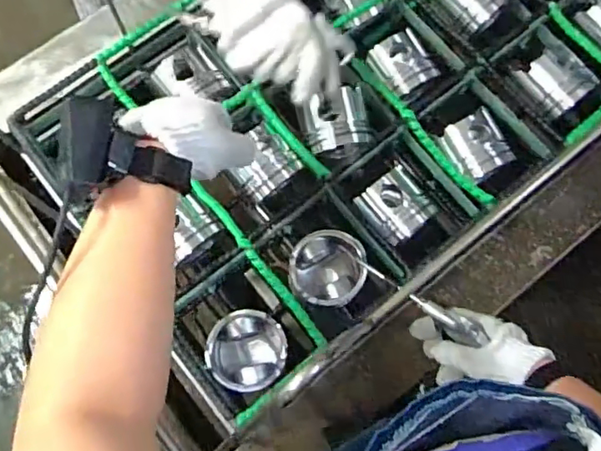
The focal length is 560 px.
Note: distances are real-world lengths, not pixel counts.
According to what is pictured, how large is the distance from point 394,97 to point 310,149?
12.6 centimetres

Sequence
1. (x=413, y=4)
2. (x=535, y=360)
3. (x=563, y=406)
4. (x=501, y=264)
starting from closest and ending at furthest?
(x=563, y=406), (x=535, y=360), (x=501, y=264), (x=413, y=4)

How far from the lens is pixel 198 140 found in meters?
0.44

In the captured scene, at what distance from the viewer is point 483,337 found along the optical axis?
611 mm

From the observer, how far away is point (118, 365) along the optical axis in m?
0.36

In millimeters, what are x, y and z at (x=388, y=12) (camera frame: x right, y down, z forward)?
(128, -309, 815)

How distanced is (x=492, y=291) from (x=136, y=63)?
0.56m

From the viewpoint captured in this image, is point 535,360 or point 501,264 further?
point 501,264

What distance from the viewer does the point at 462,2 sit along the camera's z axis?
2.607 ft

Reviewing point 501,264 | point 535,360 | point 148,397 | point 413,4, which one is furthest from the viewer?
point 413,4

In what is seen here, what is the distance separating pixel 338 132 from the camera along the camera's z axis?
731 millimetres

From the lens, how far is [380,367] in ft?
2.27

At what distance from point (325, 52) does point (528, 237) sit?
1.217 ft

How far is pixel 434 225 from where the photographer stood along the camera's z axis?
80.4 cm

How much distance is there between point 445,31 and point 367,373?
0.48 meters

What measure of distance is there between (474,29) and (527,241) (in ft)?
1.00

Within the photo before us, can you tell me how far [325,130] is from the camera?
734mm

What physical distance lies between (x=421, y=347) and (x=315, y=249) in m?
0.18

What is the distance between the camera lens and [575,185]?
2.473 ft

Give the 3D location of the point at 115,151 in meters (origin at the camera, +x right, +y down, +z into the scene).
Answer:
(-0.128, -0.051, 0.387)

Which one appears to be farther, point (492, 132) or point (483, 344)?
point (492, 132)

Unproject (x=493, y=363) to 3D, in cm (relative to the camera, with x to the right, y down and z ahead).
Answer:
(20.3, 14.5, 58.9)

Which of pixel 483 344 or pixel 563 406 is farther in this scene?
pixel 483 344
